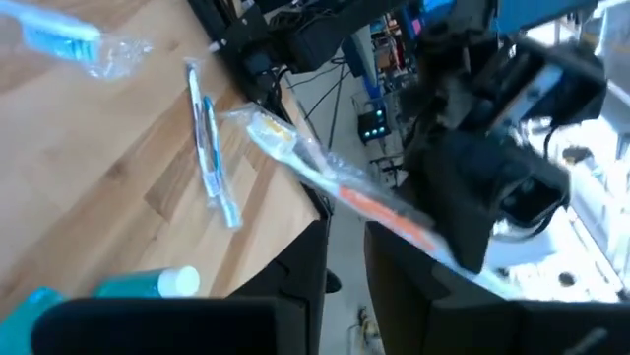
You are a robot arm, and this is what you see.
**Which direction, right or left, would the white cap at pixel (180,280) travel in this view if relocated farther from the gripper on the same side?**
Left

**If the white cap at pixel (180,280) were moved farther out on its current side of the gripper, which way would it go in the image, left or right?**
Left

